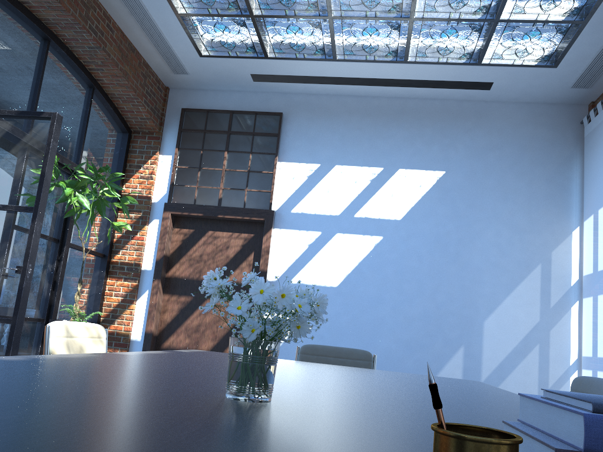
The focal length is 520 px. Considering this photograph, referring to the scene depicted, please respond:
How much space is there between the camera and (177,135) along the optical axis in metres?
6.67

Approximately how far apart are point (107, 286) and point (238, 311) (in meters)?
5.78

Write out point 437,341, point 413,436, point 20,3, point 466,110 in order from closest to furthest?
point 413,436 → point 20,3 → point 437,341 → point 466,110

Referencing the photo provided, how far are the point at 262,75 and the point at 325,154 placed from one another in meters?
1.46

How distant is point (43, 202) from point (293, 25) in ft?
9.69

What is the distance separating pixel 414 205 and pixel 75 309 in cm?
385

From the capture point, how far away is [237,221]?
21.3ft

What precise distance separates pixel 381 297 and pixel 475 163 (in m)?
1.96

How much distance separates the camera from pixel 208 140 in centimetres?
664

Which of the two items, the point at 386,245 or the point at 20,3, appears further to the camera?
the point at 386,245

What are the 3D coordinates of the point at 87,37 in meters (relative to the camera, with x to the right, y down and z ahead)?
(-2.09, -2.04, 5.08)

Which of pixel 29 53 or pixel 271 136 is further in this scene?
pixel 271 136

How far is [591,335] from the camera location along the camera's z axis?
5.40 m

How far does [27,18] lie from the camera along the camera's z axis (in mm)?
4684

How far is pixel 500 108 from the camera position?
6298mm

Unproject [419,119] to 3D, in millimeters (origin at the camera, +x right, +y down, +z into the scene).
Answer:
(1447, -1565, 6396)

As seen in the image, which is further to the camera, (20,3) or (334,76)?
(334,76)

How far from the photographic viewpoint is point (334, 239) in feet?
20.5

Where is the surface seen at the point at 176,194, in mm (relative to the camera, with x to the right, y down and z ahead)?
(-1572, -657, 6555)

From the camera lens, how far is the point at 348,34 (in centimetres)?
528

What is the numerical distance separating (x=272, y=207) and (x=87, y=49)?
8.56 ft

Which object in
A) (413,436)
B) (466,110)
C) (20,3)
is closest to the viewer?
(413,436)

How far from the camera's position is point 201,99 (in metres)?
6.81
